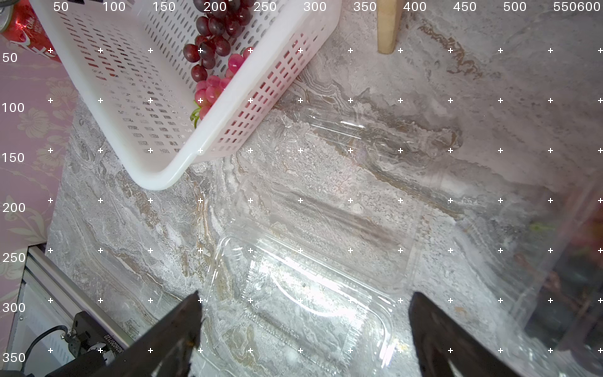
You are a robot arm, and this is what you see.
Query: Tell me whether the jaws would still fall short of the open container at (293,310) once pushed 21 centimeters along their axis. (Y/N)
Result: N
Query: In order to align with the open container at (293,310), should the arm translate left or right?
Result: left
